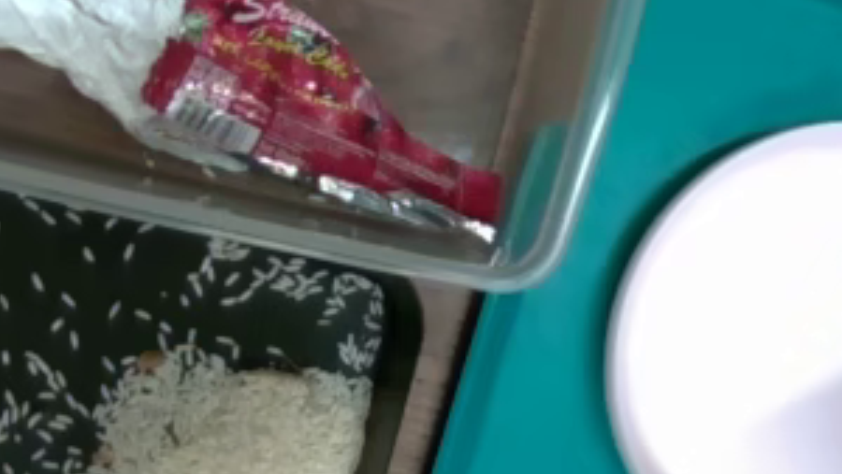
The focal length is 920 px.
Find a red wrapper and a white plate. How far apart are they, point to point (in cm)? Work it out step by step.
Red wrapper: at (262, 91), depth ≈ 32.4 cm
White plate: at (840, 326), depth ≈ 38.2 cm
Difference in the image plane ≈ 24.6 cm
Depth difference = 38.2 − 32.4 = 5.8 cm
Straight-line distance = √(difference in the image plane² + depth difference²) = √(24.6² + 5.8²) = 25.3 cm
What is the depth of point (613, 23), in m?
0.26
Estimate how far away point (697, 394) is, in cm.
37.9
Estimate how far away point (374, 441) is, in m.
0.37
